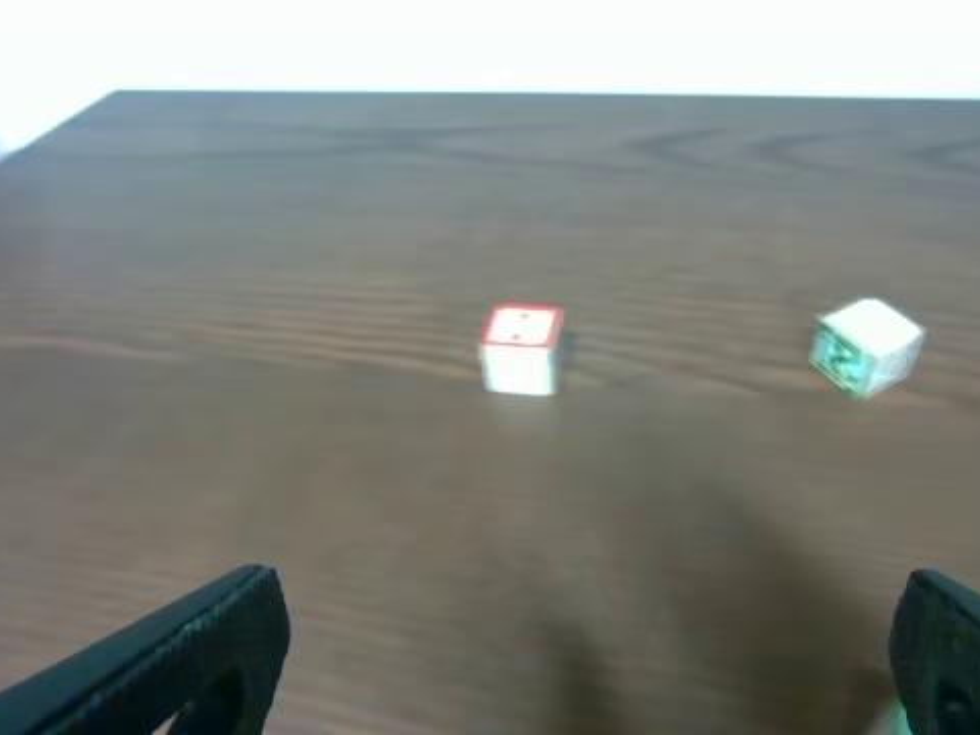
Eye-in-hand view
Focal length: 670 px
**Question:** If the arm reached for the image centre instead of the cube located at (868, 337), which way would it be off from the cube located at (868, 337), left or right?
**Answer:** left

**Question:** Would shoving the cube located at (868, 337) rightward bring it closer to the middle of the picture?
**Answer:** no

